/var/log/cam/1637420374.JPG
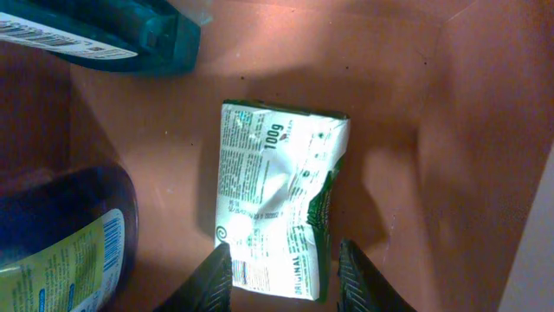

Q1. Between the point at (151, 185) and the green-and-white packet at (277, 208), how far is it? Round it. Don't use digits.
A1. Three inches

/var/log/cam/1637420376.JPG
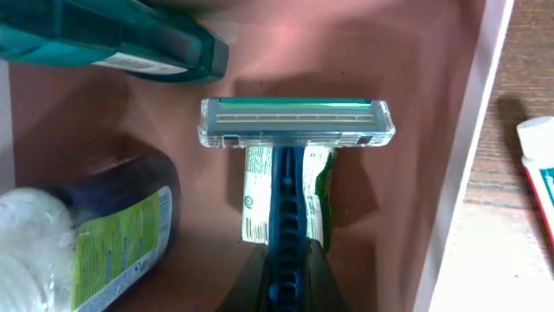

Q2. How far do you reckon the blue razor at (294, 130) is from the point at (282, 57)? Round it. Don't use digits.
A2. Four inches

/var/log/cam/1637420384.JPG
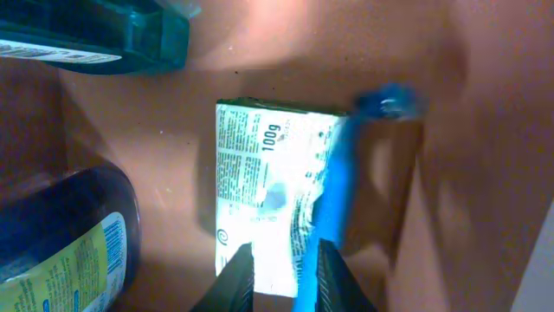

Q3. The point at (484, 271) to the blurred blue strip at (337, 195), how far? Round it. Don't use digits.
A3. Two inches

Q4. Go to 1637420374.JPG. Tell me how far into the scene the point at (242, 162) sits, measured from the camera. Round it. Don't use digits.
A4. Five inches

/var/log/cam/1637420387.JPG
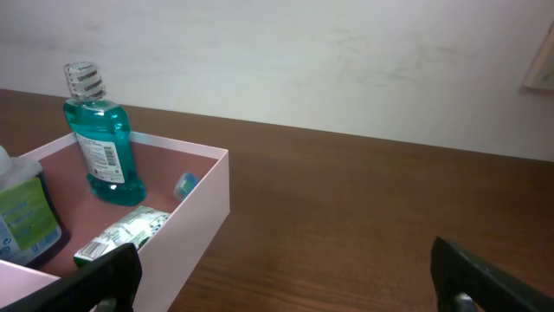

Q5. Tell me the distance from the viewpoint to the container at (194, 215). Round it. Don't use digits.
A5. Ten inches

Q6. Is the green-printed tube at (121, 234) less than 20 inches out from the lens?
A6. Yes

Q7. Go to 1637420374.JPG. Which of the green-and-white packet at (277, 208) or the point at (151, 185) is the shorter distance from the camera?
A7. The green-and-white packet at (277, 208)

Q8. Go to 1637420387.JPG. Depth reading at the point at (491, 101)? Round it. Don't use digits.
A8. Twenty-one inches

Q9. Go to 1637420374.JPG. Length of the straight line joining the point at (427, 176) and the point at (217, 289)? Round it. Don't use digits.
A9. Four inches

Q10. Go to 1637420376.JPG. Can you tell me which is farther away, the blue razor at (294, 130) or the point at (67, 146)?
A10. The point at (67, 146)

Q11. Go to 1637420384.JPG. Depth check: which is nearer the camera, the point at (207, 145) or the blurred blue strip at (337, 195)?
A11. The blurred blue strip at (337, 195)

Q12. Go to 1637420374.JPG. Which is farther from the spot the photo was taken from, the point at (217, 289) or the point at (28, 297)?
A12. The point at (28, 297)

